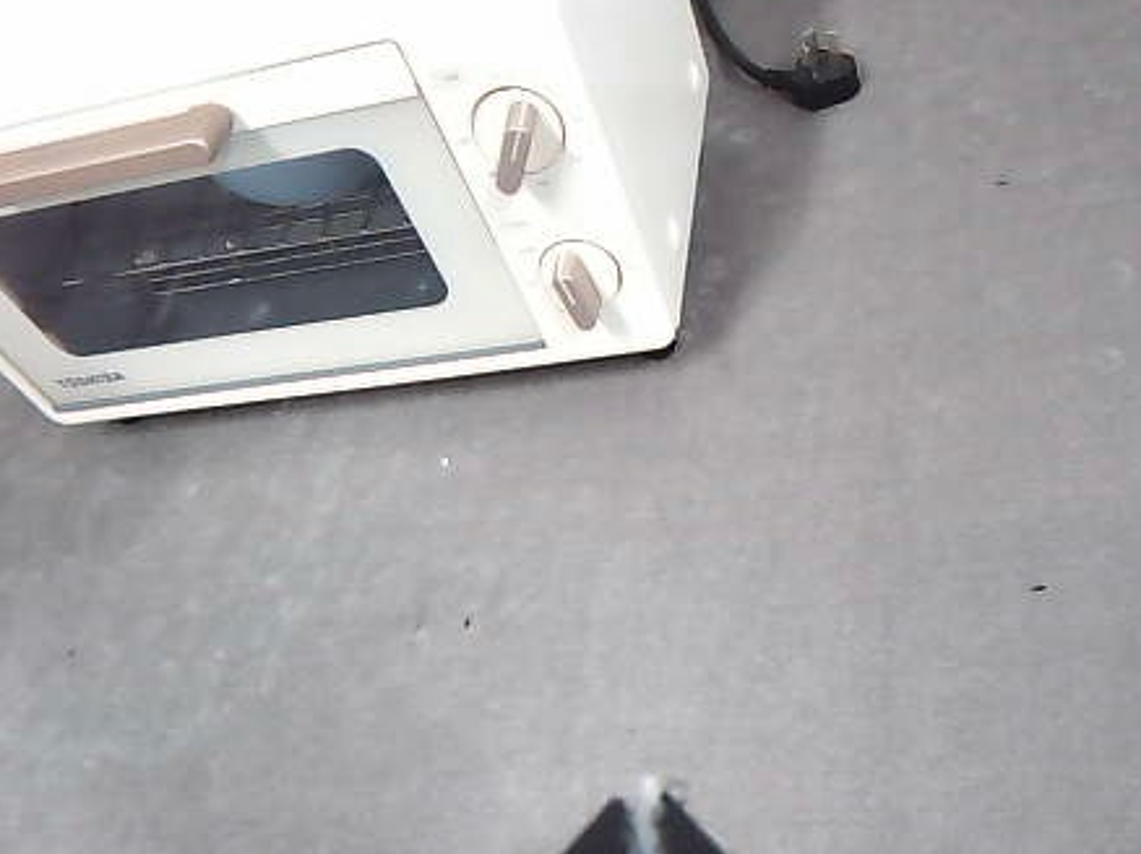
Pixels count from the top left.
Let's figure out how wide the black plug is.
3.9 centimetres.

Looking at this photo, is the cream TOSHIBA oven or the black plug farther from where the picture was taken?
The black plug.

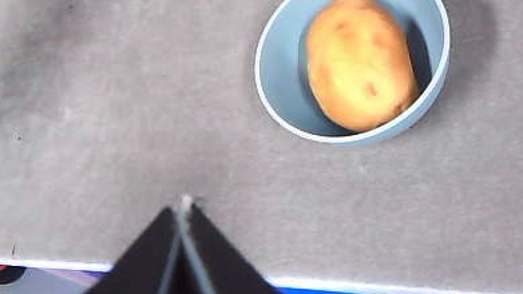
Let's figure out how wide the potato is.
6.3 centimetres.

